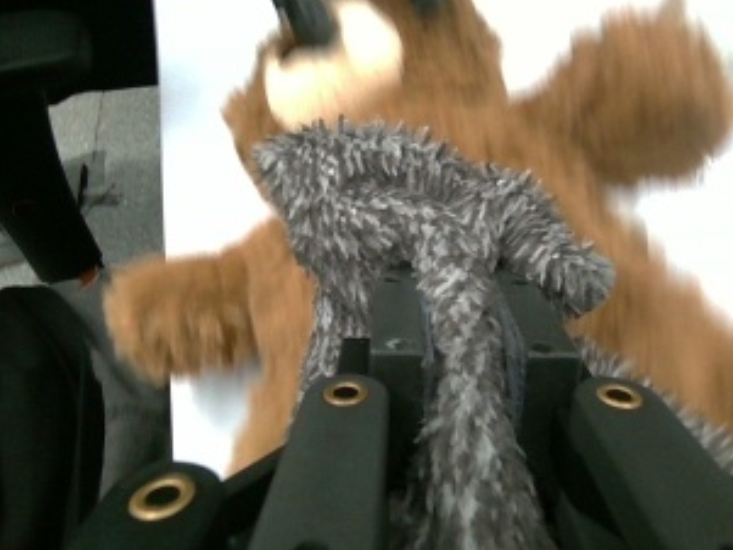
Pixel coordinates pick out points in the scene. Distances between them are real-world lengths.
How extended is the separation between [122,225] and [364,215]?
1337mm

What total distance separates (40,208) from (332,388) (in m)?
0.522

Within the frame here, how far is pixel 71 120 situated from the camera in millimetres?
1600

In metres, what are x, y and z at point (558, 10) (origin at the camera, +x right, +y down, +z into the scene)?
(0.143, -0.196, 0.380)

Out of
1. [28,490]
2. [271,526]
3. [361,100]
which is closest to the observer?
[271,526]

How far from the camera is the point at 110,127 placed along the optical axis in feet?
5.078

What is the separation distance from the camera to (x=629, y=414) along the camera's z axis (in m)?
0.063

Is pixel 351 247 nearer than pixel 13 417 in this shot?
Yes

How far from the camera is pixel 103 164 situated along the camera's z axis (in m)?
1.454

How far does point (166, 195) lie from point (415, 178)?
0.245m

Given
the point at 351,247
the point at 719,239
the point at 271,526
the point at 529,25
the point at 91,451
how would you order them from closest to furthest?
the point at 271,526 → the point at 351,247 → the point at 719,239 → the point at 91,451 → the point at 529,25

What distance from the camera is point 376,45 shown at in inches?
7.78

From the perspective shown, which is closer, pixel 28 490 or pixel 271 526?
pixel 271 526

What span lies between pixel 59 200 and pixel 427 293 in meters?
0.511

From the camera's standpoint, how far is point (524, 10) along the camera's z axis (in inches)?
15.20

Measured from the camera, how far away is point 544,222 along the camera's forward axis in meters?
0.114

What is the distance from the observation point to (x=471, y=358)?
8.0 cm

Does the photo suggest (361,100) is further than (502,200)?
Yes

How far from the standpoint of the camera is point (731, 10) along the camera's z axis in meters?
0.349

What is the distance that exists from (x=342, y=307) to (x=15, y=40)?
42.6 centimetres

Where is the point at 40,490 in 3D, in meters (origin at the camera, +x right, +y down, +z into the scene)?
(-0.171, 0.113, 0.288)

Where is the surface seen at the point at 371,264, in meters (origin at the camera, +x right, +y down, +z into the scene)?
(0.001, -0.002, 0.105)

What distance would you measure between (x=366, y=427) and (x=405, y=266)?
45 mm
